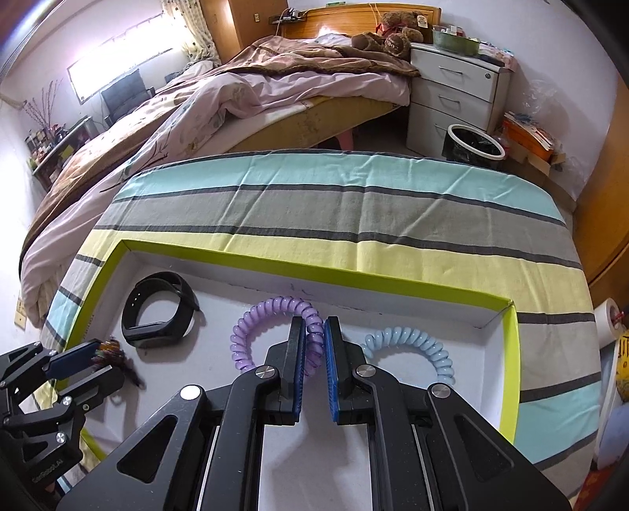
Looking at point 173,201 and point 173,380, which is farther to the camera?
point 173,201

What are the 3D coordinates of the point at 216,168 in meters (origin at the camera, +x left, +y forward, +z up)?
(0.106, 0.238, 0.106)

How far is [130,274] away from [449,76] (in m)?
1.129

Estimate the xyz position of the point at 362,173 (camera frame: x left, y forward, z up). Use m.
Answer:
(-0.044, 0.199, 0.079)

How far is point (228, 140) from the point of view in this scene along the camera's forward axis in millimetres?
582

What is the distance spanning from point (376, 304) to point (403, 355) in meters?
0.031

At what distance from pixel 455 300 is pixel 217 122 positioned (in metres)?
0.696

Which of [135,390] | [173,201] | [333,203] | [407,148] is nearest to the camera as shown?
[135,390]

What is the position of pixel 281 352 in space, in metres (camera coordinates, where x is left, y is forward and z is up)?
(0.013, 0.095, -0.036)

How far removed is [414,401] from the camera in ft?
0.215

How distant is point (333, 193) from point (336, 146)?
2.833 ft

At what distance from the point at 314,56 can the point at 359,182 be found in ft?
3.405

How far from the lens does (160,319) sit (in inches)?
5.66

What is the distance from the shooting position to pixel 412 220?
0.542 feet

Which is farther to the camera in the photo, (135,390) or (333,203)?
(333,203)

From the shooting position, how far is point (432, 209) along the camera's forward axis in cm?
16.8

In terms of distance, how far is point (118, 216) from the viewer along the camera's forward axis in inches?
9.26

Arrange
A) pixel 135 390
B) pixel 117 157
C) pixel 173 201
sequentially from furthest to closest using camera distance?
pixel 117 157 > pixel 173 201 > pixel 135 390

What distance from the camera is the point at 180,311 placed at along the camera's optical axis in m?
0.128

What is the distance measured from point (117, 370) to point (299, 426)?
4.73 inches

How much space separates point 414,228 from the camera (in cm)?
16.1

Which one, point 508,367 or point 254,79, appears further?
point 254,79

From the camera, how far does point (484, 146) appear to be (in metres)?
0.694
